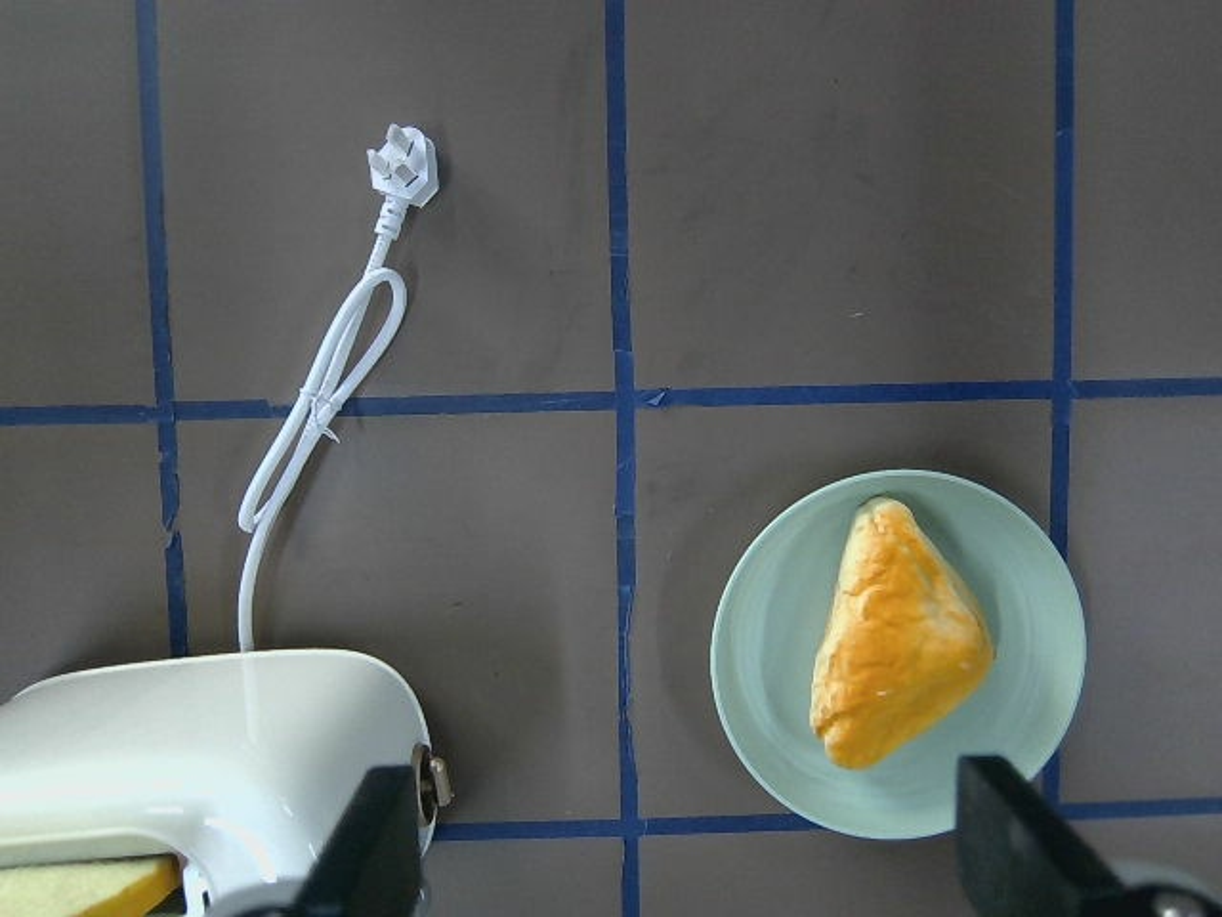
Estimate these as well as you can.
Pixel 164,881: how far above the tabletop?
Roughly 16 cm.
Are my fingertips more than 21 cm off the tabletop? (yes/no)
Yes.
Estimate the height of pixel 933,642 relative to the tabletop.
Roughly 5 cm.
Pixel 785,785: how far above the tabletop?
Roughly 2 cm.
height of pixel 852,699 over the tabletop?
Roughly 4 cm.
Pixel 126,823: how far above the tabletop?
Roughly 16 cm.
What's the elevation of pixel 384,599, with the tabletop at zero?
Roughly 0 cm.
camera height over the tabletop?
Roughly 47 cm.
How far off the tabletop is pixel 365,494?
Roughly 0 cm.
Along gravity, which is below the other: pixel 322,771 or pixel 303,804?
Pixel 322,771.
